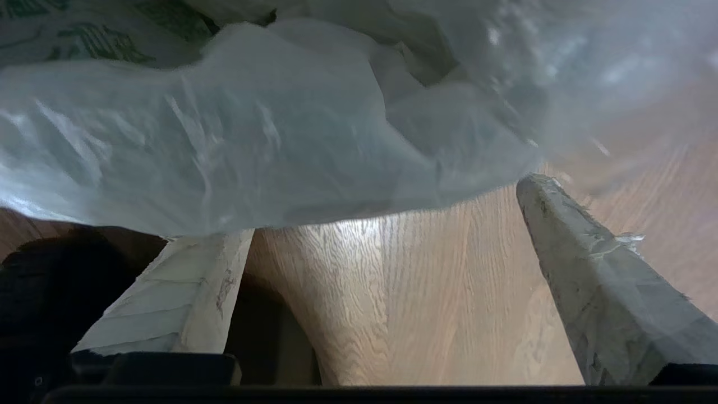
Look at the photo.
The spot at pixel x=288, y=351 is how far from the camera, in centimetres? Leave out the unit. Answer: 48.3
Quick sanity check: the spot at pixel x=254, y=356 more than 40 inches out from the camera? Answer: No
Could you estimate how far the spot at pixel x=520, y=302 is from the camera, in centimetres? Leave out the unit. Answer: 64.2
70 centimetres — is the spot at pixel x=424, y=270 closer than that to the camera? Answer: Yes
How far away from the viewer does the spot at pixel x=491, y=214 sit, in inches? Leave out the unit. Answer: 20.0
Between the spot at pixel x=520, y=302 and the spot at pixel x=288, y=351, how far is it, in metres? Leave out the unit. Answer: 0.414
